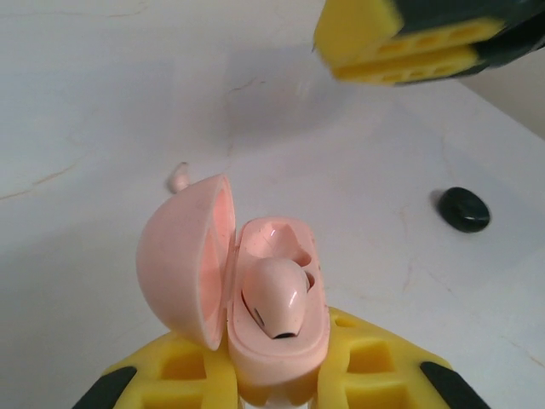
Input: Does pixel (373, 236) lie farther from the camera than pixel (335, 343)?
(A) No (B) Yes
Output: (B) Yes
Input: Pixel (373, 236) is how far from pixel (335, 343)?
(A) 2.6 inches (B) 8.7 inches (C) 4.7 inches
Output: (B) 8.7 inches
Input: From this vantage point, how far off is pixel (176, 323)?
(A) 0.3 inches (B) 2.3 inches (C) 1.2 inches (D) 0.6 inches
Output: (B) 2.3 inches
